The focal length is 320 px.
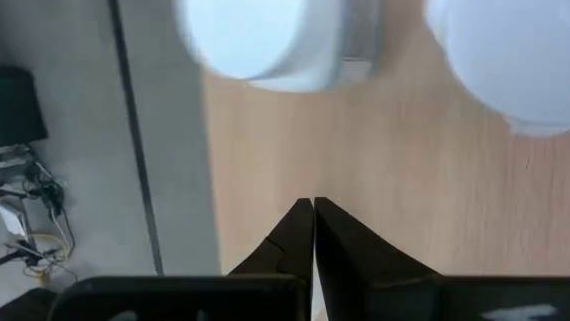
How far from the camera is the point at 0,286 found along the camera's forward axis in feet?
8.585

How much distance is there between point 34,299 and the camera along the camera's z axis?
2306 millimetres

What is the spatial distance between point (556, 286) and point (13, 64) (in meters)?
2.705

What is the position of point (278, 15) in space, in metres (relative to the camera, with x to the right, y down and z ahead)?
(-0.002, -0.034, 0.075)

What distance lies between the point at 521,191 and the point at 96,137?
2081 mm

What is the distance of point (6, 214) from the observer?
2.249 m

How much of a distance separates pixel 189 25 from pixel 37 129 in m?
2.506

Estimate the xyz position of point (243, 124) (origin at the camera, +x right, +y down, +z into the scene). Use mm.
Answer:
(-24, -21, 188)

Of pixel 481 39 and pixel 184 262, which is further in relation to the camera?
pixel 184 262

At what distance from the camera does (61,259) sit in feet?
7.838

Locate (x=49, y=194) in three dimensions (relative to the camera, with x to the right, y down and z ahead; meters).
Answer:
(-1.696, 0.244, 2.290)

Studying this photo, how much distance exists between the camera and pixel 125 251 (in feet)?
6.692

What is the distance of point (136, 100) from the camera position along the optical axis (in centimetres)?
159.0

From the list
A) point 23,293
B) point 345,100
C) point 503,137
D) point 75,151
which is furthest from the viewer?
point 23,293

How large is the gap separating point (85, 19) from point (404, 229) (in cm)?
195.3

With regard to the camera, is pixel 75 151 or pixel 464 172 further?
pixel 75 151

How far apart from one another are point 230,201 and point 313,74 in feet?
0.424

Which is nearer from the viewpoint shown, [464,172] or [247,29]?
[247,29]

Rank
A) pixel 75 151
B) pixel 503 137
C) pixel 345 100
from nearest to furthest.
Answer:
pixel 503 137 → pixel 345 100 → pixel 75 151

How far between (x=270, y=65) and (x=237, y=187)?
129 mm

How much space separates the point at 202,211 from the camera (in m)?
1.588

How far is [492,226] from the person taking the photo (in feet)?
0.468

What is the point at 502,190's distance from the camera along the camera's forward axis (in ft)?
0.449
